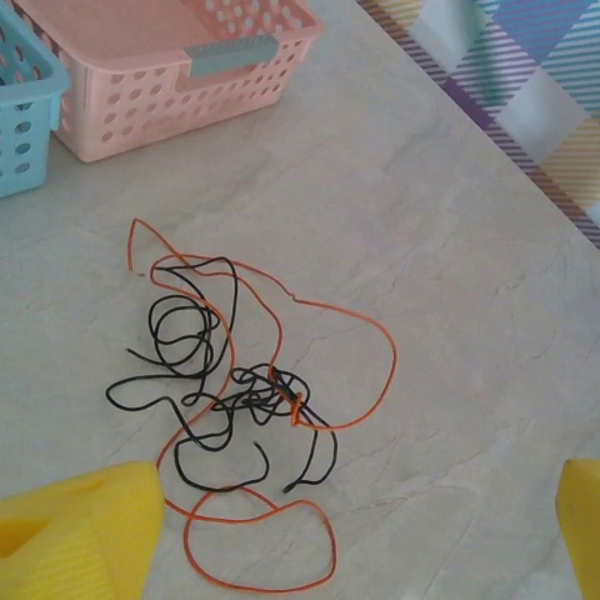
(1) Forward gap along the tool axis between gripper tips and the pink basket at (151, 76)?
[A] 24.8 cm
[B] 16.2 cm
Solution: A
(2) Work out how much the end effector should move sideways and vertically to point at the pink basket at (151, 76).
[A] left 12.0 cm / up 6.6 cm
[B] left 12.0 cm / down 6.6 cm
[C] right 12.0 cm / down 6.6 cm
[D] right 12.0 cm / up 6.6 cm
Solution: A
